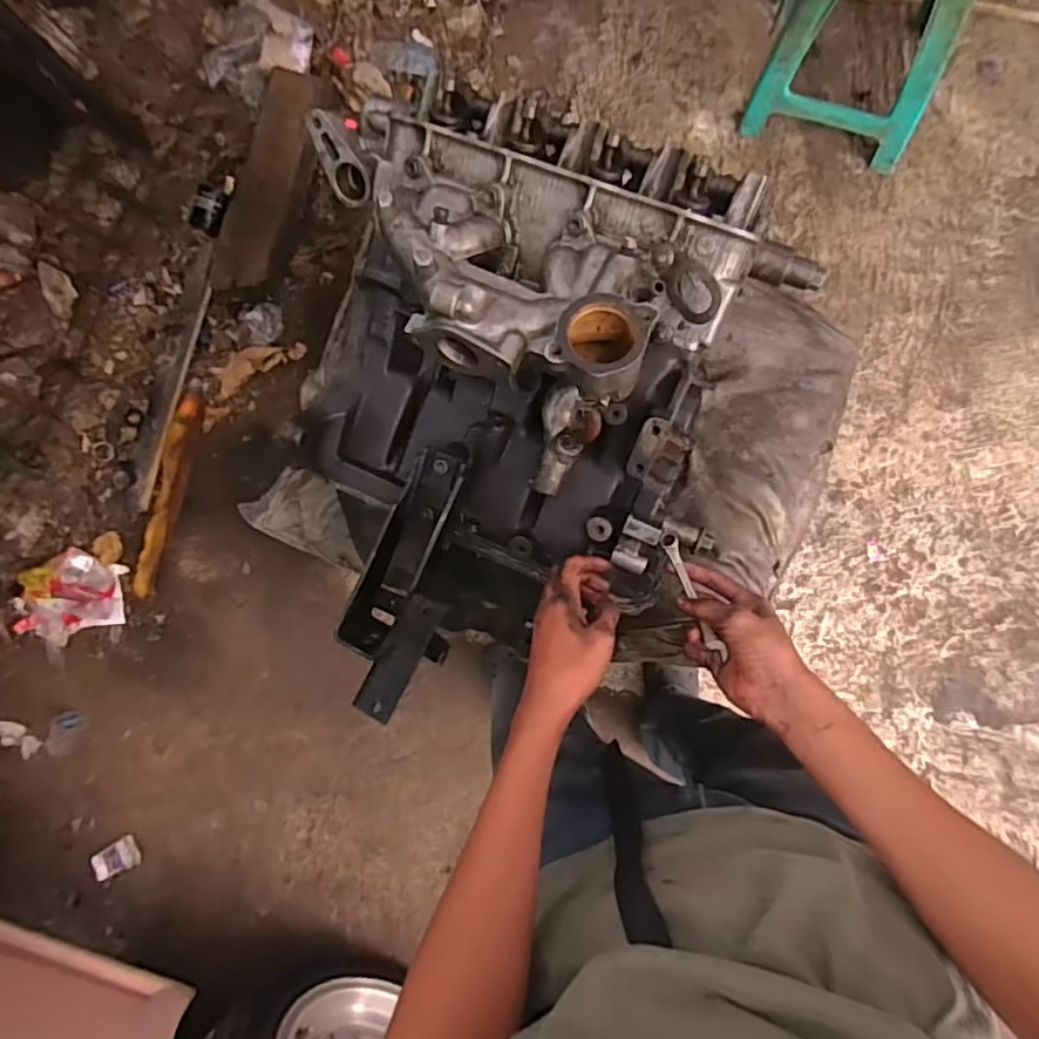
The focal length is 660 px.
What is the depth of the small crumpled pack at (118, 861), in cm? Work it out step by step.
Opposite edges: (91, 872), (139, 847)
True span: about 11.0 cm
Span in the image = sqrt((139 - 91)^2 + (872 - 847)^2) = 54 px
Distance from the camera = focal length * true span / span in the image = 660 * 11.0 / 54 = 134.4 cm
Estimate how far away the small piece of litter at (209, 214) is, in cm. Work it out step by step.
Opposite edges: (220, 187), (203, 234)
True span: about 10.1 cm
Span in the image = sqrt((220 - 203)^2 + (234 - 187)^2) = 50 px
Distance from the camera = focal length * true span / span in the image = 660 * 10.1 / 50 = 133.3 cm
